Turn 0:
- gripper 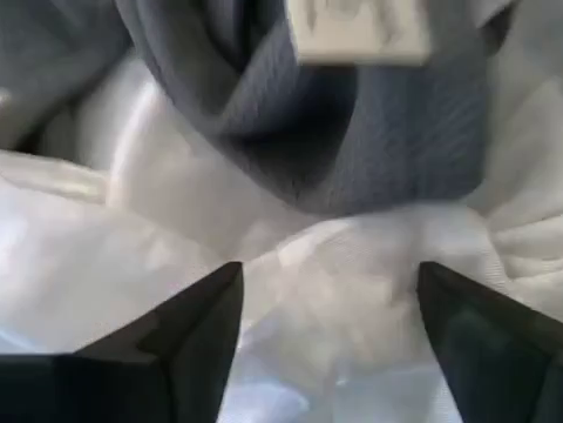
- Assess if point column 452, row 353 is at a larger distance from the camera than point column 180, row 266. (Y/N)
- N
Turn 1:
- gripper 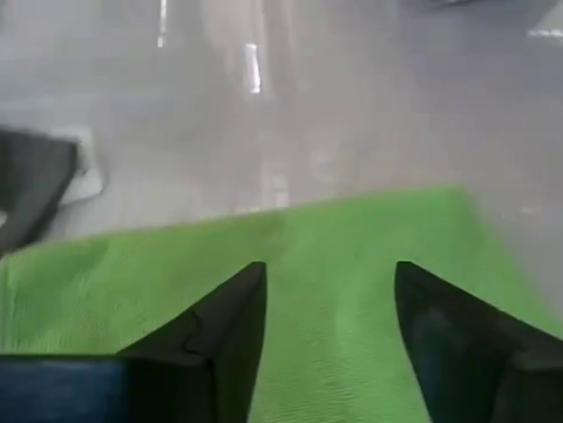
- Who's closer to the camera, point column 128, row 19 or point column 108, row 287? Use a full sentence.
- Weighing point column 128, row 19 against point column 108, row 287 for camera distance, the nearer is point column 108, row 287.
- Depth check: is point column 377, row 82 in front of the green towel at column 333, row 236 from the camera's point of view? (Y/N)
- N
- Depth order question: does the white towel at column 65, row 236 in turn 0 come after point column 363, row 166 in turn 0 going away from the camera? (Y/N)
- Y
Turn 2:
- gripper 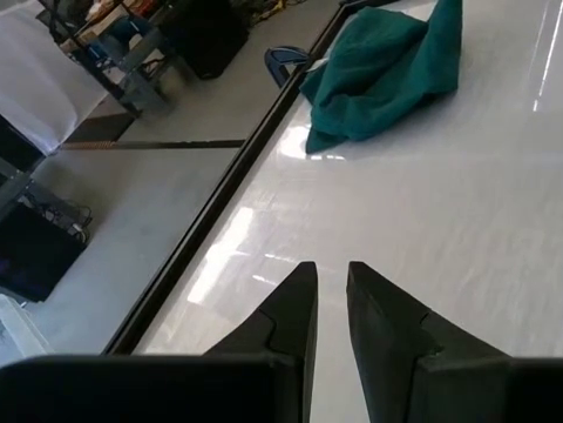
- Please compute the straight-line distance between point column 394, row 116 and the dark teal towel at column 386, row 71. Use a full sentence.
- The 3D distance between point column 394, row 116 and the dark teal towel at column 386, row 71 comes to 88 mm.
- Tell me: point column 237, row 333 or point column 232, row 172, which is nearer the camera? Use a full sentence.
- Of point column 237, row 333 and point column 232, row 172, the lower depth value goes to point column 237, row 333.
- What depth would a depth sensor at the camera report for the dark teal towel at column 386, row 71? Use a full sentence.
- From the look of it, the dark teal towel at column 386, row 71 is 457 mm from the camera.
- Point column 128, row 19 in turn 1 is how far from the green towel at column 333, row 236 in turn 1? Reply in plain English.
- Straight-line distance, the green towel at column 333, row 236 in turn 1 to point column 128, row 19 in turn 1: 224 mm.
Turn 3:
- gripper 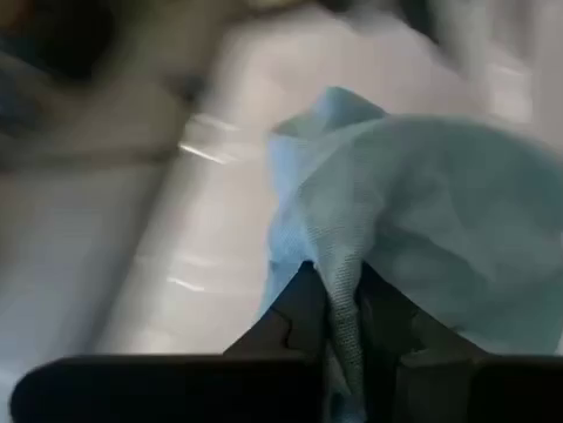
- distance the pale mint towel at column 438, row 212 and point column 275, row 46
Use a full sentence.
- Taking depth into account, the pale mint towel at column 438, row 212 and point column 275, row 46 are 510 mm apart.
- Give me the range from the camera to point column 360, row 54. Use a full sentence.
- From the look of it, point column 360, row 54 is 485 mm from the camera.
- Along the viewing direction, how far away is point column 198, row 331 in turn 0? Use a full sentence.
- The distance between the lens and point column 198, row 331 in turn 0 is 69 mm.
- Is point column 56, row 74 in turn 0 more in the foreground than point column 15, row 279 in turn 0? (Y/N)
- N
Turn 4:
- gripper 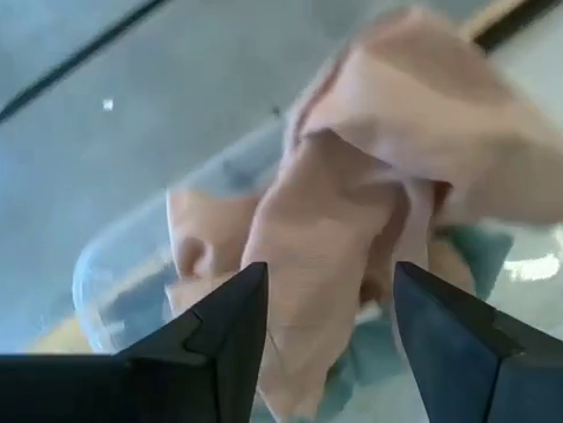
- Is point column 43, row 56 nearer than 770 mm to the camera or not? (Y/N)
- Y
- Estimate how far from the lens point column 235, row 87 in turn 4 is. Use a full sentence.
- The z-distance from the camera to point column 235, row 87 in turn 4 is 427 mm.
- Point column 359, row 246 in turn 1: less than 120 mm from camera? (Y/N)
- N
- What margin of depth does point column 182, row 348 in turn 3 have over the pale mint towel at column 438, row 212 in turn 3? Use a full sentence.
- Compared with the pale mint towel at column 438, row 212 in turn 3, point column 182, row 348 in turn 3 is farther from the lens by 258 mm.
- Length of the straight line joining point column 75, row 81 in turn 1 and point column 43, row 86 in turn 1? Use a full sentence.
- The estimated distance from point column 43, row 86 in turn 1 to point column 75, row 81 in turn 1 is 20 mm.
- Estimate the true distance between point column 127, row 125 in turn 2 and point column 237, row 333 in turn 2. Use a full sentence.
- The Euclidean distance from point column 127, row 125 in turn 2 to point column 237, row 333 in turn 2 measures 4329 mm.
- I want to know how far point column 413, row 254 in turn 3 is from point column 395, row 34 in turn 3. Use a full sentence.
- Measured in 3D, the distance from point column 413, row 254 in turn 3 to point column 395, row 34 in turn 3 is 439 mm.
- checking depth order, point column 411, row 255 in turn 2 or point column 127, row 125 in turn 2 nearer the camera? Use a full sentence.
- Point column 411, row 255 in turn 2 and point column 127, row 125 in turn 2 differ in depth, and the closer of them is point column 411, row 255 in turn 2.
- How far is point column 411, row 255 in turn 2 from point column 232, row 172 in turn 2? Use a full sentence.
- Point column 411, row 255 in turn 2 and point column 232, row 172 in turn 2 are 289 mm apart.
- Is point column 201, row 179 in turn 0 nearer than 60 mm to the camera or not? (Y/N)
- N
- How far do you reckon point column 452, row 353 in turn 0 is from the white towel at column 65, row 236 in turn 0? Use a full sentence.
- The straight-line distance between point column 452, row 353 in turn 0 and the white towel at column 65, row 236 in turn 0 is 113 mm.
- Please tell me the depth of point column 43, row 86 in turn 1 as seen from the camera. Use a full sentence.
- In camera coordinates, point column 43, row 86 in turn 1 has a depth of 259 mm.
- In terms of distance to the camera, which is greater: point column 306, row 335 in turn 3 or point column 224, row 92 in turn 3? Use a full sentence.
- Of point column 306, row 335 in turn 3 and point column 224, row 92 in turn 3, the one with the larger depth is point column 224, row 92 in turn 3.
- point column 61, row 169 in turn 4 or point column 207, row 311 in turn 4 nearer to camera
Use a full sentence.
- Measured from the camera, the closer of point column 61, row 169 in turn 4 and point column 207, row 311 in turn 4 is point column 207, row 311 in turn 4.
